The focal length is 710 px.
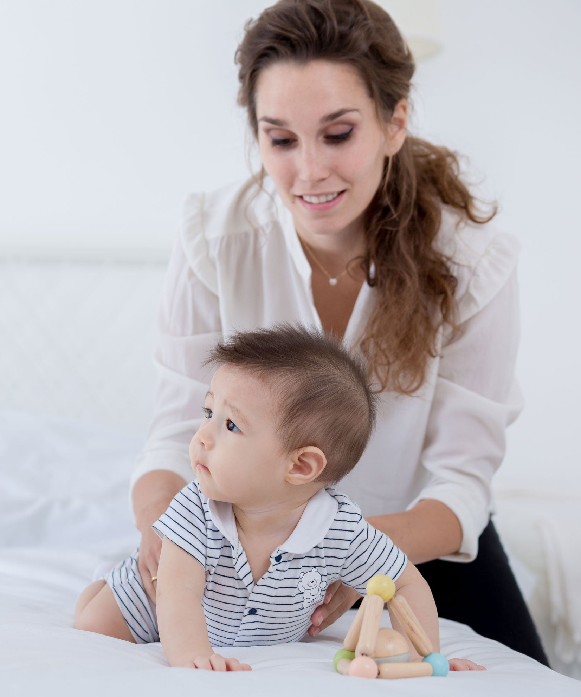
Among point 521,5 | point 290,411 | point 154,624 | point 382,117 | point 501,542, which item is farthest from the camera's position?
point 521,5

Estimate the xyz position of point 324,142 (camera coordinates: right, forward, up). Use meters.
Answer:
(0.05, 1.08, 0.32)

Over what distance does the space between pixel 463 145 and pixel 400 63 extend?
43.7 inches

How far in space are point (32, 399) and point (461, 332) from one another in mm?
1542

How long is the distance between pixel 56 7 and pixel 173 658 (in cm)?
198

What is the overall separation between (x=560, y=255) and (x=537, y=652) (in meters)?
1.36

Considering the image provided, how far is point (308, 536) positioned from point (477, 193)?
162cm

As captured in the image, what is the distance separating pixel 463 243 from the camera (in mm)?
1235

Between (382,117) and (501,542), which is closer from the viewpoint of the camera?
(382,117)

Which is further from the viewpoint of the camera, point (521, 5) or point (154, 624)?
point (521, 5)

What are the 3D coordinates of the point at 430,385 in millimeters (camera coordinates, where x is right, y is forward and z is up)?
(237, 1204, -64)

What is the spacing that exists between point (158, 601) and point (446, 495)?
1.78 feet

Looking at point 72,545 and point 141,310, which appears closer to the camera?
point 72,545

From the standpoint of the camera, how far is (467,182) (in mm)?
1384

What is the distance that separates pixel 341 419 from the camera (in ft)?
2.53

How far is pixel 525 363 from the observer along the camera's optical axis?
7.37ft

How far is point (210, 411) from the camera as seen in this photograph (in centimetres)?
78

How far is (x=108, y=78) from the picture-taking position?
212 centimetres

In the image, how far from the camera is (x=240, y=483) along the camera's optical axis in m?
0.74

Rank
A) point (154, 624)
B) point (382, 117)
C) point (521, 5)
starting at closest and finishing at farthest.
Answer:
1. point (154, 624)
2. point (382, 117)
3. point (521, 5)

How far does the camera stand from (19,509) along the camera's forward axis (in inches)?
54.7

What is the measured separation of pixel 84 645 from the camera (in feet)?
2.36

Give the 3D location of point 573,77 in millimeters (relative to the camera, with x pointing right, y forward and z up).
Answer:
(825, 2067, 791)
